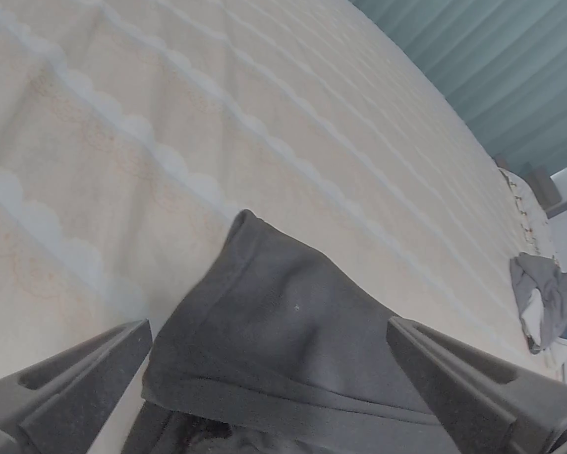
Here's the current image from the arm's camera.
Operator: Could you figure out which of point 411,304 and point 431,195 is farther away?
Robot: Looks like point 431,195.
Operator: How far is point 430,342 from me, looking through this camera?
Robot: 7.4 cm, roughly.
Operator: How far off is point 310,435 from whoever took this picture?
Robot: 11.1 cm or so.
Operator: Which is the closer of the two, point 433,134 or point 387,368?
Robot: That's point 387,368.
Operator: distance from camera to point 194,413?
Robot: Around 8.7 cm.
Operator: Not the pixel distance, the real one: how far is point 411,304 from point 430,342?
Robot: It comes to 17.1 cm.
